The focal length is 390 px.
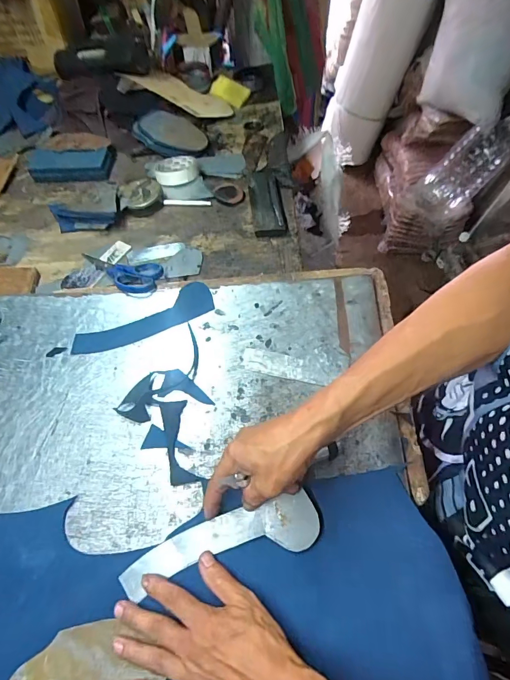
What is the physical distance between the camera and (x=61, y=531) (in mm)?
418

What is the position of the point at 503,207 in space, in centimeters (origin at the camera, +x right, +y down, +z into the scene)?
(99.9, -53.1, 154.9)

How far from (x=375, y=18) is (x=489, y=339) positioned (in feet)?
6.33

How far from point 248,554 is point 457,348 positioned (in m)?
0.28

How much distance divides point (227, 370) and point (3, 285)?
398 mm

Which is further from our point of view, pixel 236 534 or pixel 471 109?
pixel 471 109

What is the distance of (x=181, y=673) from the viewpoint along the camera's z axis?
332 millimetres

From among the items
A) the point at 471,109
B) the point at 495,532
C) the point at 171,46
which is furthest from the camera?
the point at 471,109

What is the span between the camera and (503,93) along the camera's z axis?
1.50 m

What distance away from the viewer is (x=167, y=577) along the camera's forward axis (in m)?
0.39

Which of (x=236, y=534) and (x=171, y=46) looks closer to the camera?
(x=236, y=534)

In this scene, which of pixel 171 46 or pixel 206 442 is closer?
pixel 206 442

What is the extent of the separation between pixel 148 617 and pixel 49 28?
111.6cm

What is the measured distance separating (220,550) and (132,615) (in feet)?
0.32

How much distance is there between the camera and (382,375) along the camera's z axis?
337 mm

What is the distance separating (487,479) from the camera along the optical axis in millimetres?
325

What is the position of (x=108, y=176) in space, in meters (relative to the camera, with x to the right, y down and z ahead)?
(-0.295, -0.329, 0.777)

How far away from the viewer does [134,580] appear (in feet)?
1.27

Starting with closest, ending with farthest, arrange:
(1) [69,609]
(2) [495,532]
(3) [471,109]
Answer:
1. (2) [495,532]
2. (1) [69,609]
3. (3) [471,109]

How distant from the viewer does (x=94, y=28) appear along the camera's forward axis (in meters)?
1.00

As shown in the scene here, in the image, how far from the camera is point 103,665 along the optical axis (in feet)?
1.17

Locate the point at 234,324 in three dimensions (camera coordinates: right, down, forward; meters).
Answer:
(-0.029, -0.021, 0.535)

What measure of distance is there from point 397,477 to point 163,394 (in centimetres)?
28.9
